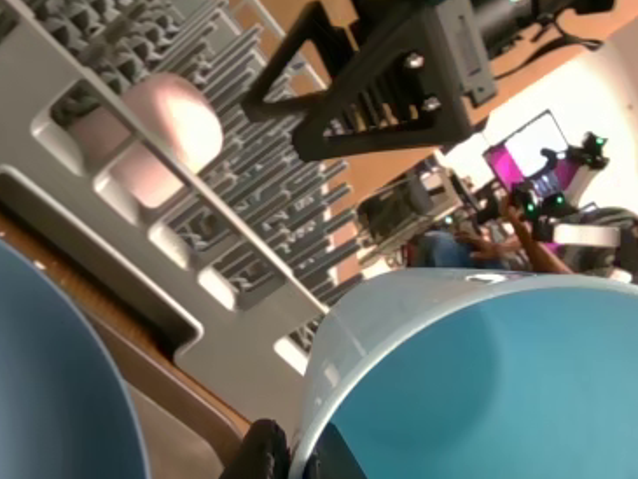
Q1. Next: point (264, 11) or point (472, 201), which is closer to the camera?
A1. Point (264, 11)

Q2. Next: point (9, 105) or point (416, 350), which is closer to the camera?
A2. Point (416, 350)

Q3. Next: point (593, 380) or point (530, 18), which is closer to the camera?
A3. Point (593, 380)

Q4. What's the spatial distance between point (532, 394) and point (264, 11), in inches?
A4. Approximately 25.8 inches

